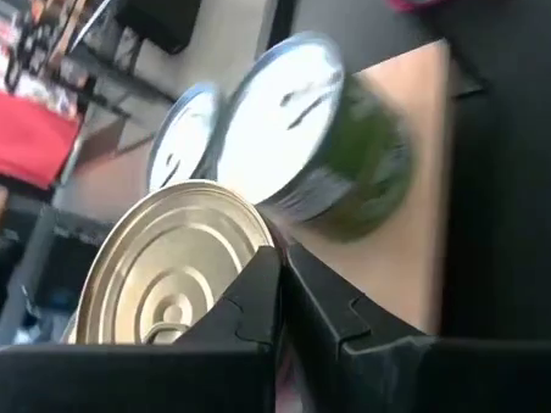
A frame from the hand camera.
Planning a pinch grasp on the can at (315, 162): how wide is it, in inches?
My estimate is 2.6 in.
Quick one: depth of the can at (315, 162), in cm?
That's 16.0 cm.
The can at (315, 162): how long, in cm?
Probably 10.6 cm.
